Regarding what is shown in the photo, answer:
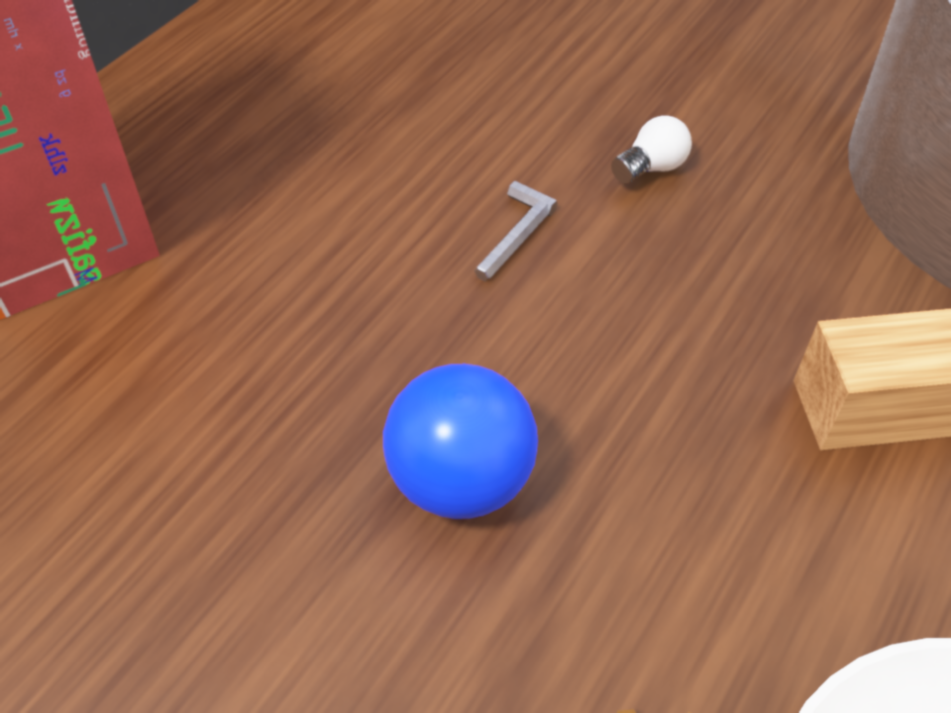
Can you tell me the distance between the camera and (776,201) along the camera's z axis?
0.499 meters

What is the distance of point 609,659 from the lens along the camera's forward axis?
14.15 inches

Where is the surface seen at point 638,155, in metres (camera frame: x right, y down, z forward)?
(0.078, -0.095, 0.491)

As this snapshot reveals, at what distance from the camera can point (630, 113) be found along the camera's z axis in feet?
1.769

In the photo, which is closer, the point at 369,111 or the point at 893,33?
the point at 893,33

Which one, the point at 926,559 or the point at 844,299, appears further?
the point at 844,299

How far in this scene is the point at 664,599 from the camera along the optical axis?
1.224 feet

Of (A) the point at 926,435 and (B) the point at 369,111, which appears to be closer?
(A) the point at 926,435

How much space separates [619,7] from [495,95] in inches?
4.26

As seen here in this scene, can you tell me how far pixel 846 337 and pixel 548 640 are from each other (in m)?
0.162

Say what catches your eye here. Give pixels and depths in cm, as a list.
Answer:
- hex key (520, 230): 47.6 cm
- ball (460, 441): 35.2 cm

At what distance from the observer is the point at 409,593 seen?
1.228 feet

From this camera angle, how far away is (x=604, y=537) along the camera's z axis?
0.388 metres

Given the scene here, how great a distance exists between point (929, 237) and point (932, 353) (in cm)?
9.0

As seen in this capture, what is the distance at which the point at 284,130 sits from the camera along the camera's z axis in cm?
53.0

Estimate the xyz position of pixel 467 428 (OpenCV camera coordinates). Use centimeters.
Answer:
(-0.3, 2.5, 35.3)

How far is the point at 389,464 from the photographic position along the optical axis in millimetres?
370

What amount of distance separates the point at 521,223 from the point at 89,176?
0.619ft
